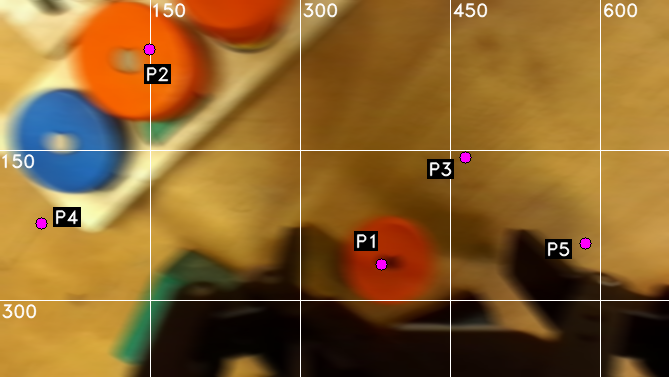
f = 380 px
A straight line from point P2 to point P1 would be 10.8 centimeters long.
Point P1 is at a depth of 14.9 centimeters.
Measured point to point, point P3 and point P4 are 17.6 centimeters apart.
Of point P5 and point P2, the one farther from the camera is point P5.
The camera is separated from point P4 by 15.9 centimeters.
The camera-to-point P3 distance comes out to 15.3 centimeters.
